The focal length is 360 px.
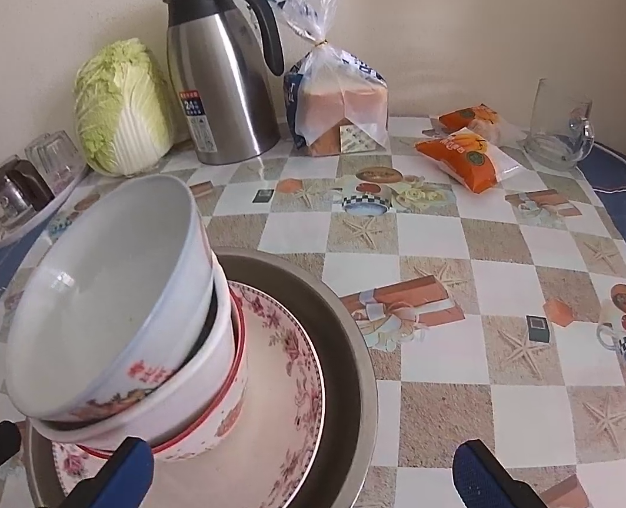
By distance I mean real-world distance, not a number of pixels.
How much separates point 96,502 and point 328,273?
0.880 feet

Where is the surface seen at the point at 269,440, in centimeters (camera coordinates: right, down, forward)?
(-2.5, 10.6, 18.6)

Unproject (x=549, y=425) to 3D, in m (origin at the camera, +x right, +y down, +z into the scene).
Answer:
(0.170, 0.110, 0.193)

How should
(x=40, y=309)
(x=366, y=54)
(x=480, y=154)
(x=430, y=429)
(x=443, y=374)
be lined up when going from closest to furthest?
(x=40, y=309)
(x=430, y=429)
(x=443, y=374)
(x=480, y=154)
(x=366, y=54)

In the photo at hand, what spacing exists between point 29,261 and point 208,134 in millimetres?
318

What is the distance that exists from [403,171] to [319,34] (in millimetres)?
196

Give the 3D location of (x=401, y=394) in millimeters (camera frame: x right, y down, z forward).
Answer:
(62, 94, 228)

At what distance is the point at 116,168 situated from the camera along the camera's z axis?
1.583 feet

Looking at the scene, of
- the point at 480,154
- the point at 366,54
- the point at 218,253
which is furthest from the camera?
the point at 366,54

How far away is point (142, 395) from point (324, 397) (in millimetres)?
100

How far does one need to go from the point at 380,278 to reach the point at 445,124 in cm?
31.3

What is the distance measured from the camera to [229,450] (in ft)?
0.617

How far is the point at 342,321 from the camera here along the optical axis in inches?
8.05

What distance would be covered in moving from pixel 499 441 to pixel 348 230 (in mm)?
232

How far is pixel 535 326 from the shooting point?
9.97 inches

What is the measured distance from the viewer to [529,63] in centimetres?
44.4

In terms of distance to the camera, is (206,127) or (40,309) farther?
(206,127)

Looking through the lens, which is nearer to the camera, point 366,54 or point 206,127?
point 206,127

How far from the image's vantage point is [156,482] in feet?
0.560

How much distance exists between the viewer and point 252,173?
17.94 inches

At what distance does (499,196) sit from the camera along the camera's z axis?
0.377 m

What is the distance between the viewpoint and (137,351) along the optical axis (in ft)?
0.308

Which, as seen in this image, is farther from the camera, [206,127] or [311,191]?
[206,127]
